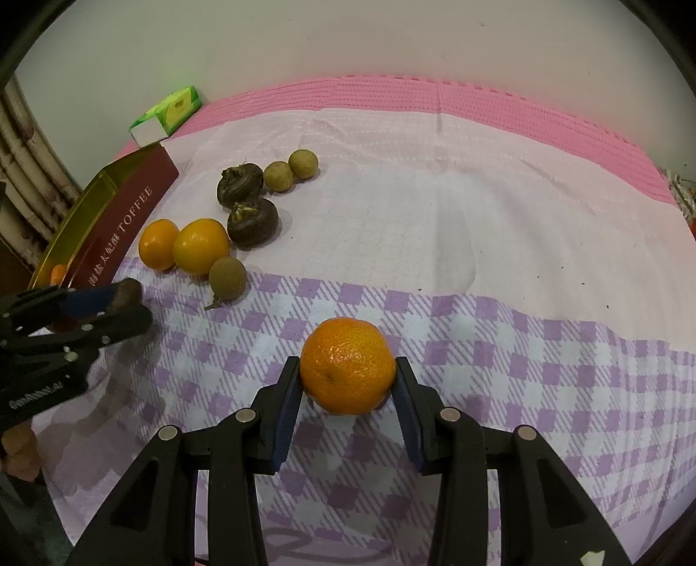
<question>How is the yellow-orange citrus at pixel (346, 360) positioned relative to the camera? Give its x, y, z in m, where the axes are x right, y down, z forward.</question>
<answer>(0.000, 0.024, 0.097)</answer>
